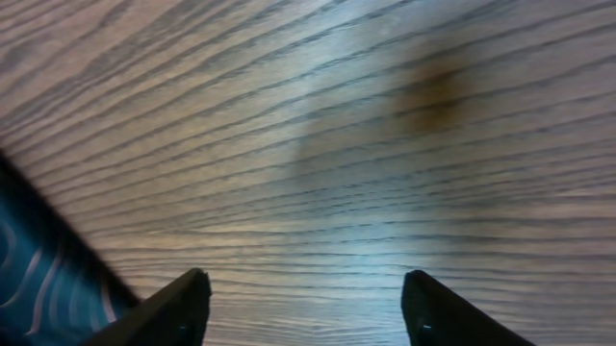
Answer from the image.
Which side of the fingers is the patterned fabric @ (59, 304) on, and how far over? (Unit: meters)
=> About 0.179 metres left.
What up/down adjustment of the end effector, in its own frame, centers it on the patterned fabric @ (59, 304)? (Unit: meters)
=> 0.110 metres down in the tool frame.
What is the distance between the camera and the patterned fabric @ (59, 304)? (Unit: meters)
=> Looks like 0.224 metres.
